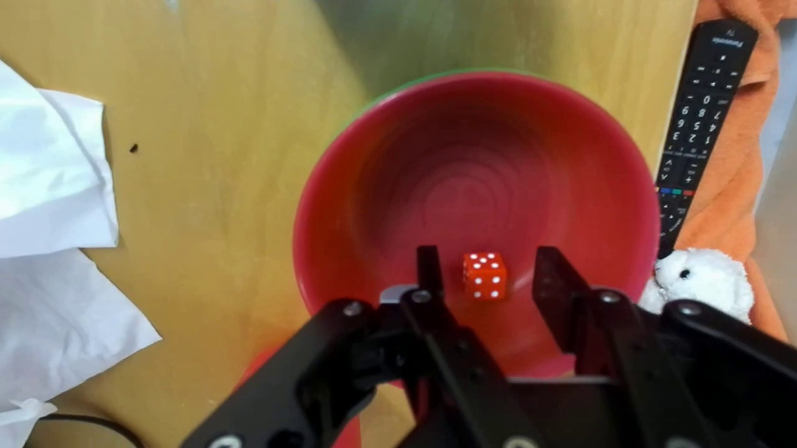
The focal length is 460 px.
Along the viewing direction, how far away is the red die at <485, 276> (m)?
roughly 0.187 metres
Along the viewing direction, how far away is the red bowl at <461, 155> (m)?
roughly 0.182 metres
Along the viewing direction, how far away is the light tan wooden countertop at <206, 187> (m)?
roughly 0.194 metres
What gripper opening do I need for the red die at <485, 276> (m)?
roughly 0.018 metres
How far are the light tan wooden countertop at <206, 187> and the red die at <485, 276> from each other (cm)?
roughly 12.3 centimetres
